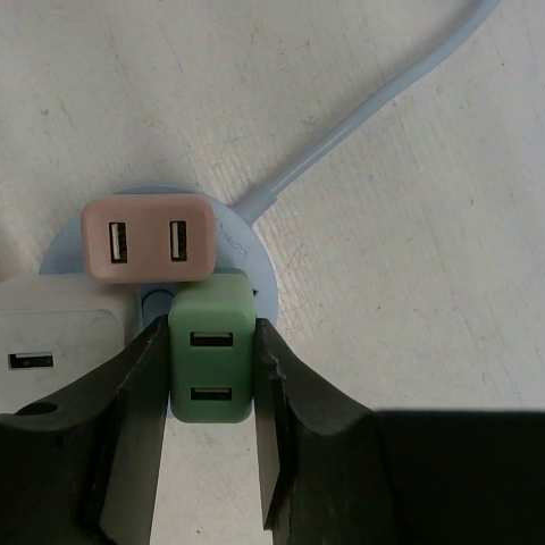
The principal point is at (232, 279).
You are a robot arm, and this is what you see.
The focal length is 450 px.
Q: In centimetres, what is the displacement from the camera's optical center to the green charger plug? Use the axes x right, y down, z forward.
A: (-0.6, 1.1, 13.0)
